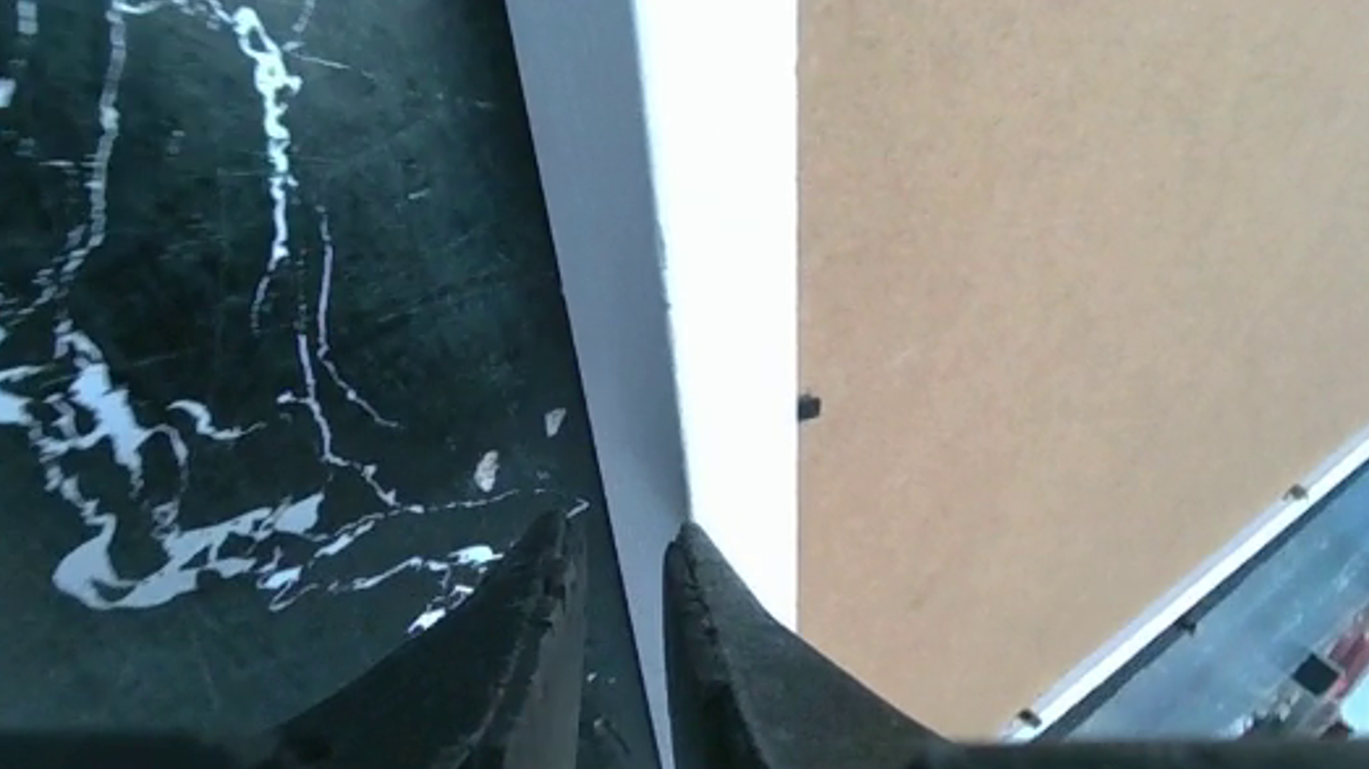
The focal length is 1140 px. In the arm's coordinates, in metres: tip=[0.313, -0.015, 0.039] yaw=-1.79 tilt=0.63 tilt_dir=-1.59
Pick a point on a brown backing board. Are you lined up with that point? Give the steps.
Brown backing board: at (1239, 6)
Where the gripper would land if it went straight down: (534, 440)
Error right in the picture ≈ 0.112 m
Error up in the picture ≈ 0.043 m
Picture right, in the arm's axes = (cos(yaw), sin(yaw)) = (cos(-1.79), sin(-1.79)) = (-0.217, -0.976)
Picture up, in the arm's axes = (-sin(yaw), cos(yaw)) = (0.976, -0.217)
Move = error right * picture right + error up * picture up = 0.112 * (-0.217, -0.976) + 0.043 * (0.976, -0.217) = (0.018, -0.119) m
New position = tip + move = (0.313, -0.015) + (0.018, -0.119) = (0.331, -0.134) m
Length of the move = sqrt(0.018^2 + (-0.119)^2) = 0.120 m
Lined up (within 0.02 m)? 0.120 >= 0.02, so no
